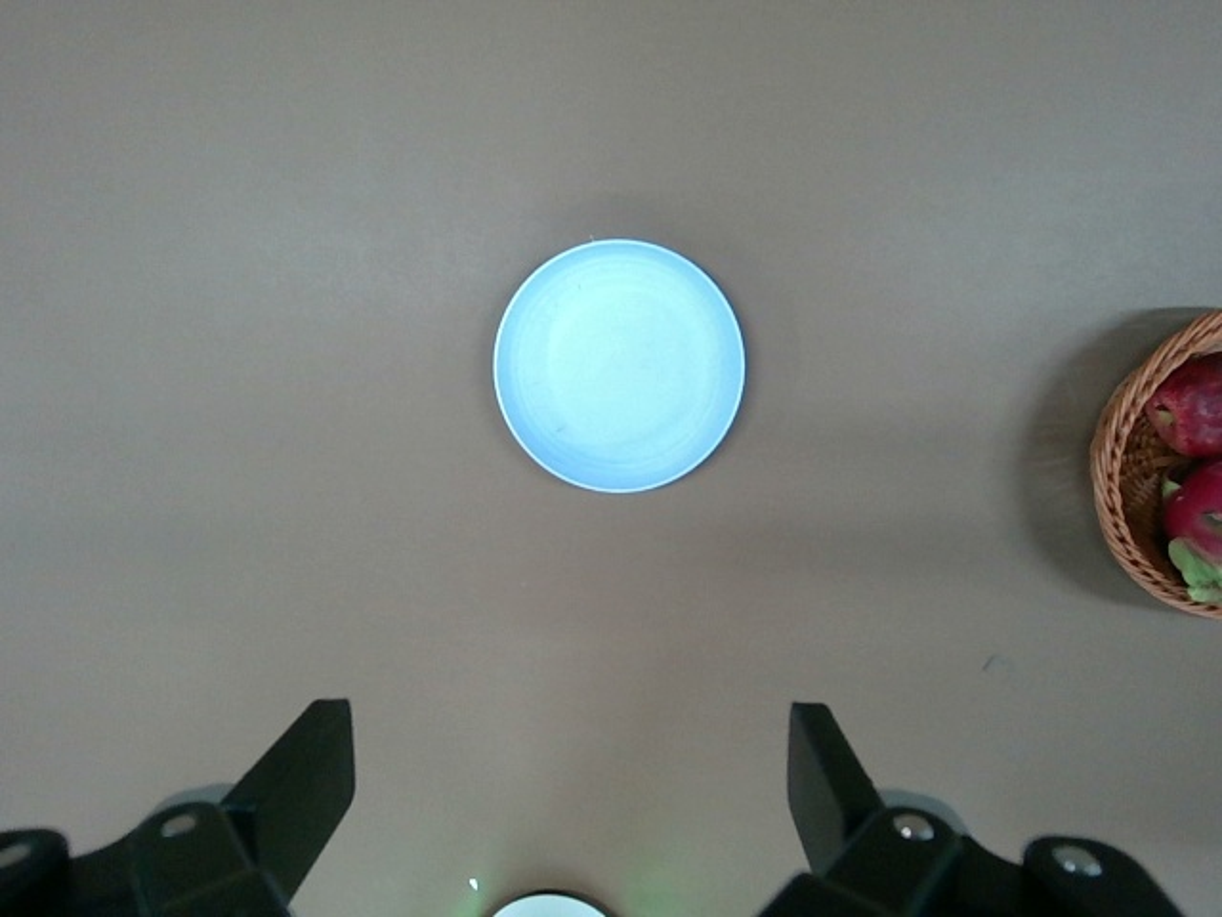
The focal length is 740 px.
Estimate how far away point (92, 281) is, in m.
0.61
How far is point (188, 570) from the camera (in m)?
0.66
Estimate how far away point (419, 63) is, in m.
0.57
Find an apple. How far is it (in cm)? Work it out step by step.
Pixel: (1186, 405)
Edge pixels: (1183, 363), (1183, 453)
Apparent span = 453 - 363 = 90 px
Real span: about 6.6 cm
Depth = focal length * real span / apparent span = 740 * 6.6 / 90 = 54.3 cm
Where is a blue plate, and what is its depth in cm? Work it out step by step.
Pixel: (617, 362)
Edge pixels: (619, 241), (619, 491)
Apparent span = 491 - 241 = 250 px
Real span: about 19.8 cm
Depth = focal length * real span / apparent span = 740 * 19.8 / 250 = 58.6 cm
